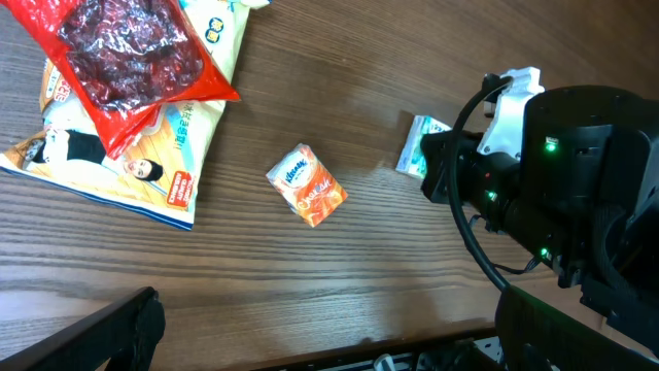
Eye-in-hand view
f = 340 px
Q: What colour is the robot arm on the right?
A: The robot arm is mostly black.
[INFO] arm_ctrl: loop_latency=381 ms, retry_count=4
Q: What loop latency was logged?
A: The logged loop latency was 381 ms.
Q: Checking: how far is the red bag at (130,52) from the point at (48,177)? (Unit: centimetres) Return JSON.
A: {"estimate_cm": 10.6}
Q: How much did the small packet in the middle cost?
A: I can't tell its price from the photo.
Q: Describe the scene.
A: Several printed packages lie on a wood-grain surface, with two larger ones overlapping at the upper left. A black robot arm with small lit lights reaches in from the right. Dark gripper parts show along the bottom edge.
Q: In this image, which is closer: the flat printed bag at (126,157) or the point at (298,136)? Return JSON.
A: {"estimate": "flat printed bag at (126,157)"}
